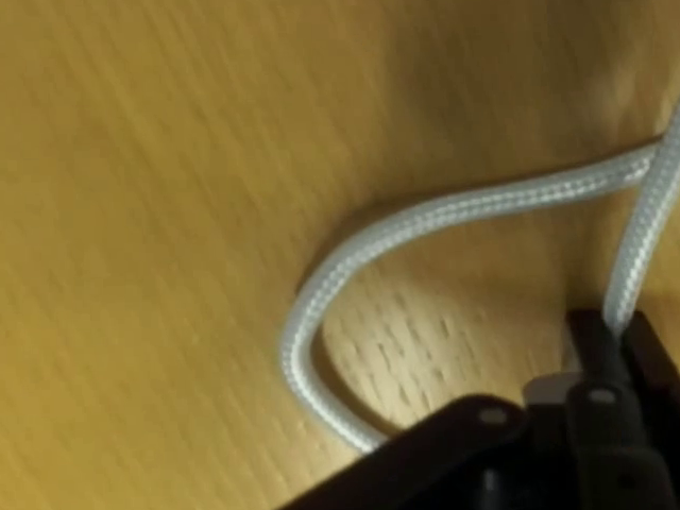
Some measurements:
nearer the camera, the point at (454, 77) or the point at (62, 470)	The point at (454, 77).
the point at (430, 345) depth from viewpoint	6.8 in.
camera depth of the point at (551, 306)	6.5 in.
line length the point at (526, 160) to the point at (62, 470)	5.2 in.
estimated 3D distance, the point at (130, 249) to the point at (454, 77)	3.1 in.
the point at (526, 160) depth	6.2 in.
